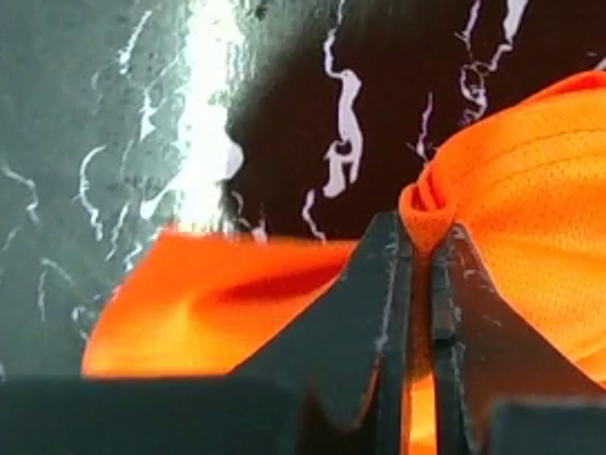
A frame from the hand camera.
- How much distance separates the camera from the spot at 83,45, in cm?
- About 33.4 centimeters from the camera.
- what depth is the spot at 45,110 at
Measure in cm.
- The spot at 45,110 sits about 34.7 centimeters away.
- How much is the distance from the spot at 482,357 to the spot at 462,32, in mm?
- Around 247 millimeters, point to point.
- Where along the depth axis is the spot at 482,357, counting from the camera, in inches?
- Close to 3.5 inches.
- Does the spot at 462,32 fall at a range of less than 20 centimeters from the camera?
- No.
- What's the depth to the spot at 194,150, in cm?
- 34.9 centimeters from the camera.
